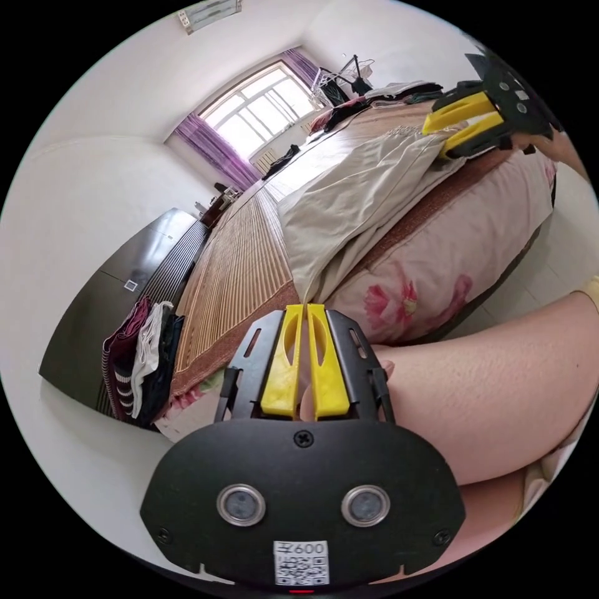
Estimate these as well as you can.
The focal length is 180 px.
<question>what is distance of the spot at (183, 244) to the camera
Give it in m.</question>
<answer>2.265m</answer>
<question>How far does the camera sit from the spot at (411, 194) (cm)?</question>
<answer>25.9cm</answer>
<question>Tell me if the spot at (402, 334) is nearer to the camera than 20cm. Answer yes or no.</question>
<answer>no</answer>
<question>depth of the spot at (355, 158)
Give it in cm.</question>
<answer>41.9cm</answer>
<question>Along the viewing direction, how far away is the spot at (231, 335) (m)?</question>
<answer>0.445m</answer>
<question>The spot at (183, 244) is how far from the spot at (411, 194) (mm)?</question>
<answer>2960mm</answer>
